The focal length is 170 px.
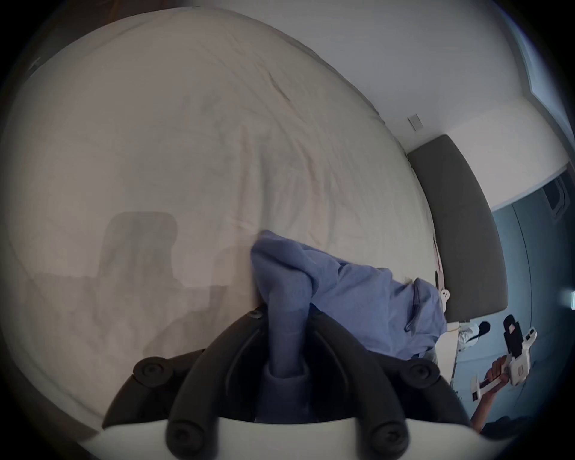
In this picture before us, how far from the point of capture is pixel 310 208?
0.180 meters

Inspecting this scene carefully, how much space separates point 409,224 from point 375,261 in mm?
339

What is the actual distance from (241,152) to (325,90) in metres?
0.455

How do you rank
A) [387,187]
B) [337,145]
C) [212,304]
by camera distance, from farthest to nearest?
[387,187], [337,145], [212,304]

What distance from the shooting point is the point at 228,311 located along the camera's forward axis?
10.6 cm

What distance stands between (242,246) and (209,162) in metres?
0.075

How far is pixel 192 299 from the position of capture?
9.3cm

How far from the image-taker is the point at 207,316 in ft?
0.316

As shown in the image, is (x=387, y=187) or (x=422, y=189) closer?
(x=387, y=187)

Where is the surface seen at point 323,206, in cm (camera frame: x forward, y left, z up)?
(19.4, -4.2, 2.8)

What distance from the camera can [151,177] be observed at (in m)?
0.093

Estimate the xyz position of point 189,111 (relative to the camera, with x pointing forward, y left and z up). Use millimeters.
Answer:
(122, 96, 117)

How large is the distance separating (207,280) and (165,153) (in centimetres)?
10.3

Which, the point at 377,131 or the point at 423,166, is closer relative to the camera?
the point at 377,131

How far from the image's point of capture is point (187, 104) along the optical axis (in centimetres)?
12.2

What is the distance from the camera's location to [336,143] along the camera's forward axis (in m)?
0.277

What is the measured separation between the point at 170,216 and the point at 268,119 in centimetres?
16.6

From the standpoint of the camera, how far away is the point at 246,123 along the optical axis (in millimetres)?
161

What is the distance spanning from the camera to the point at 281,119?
7.87 inches

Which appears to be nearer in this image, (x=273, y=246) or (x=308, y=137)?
(x=273, y=246)

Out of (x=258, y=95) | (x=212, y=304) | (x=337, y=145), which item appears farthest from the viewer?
(x=337, y=145)

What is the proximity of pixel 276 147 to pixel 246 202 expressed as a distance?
0.083 metres

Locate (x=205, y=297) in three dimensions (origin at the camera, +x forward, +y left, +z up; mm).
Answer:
(99, 55, -44)
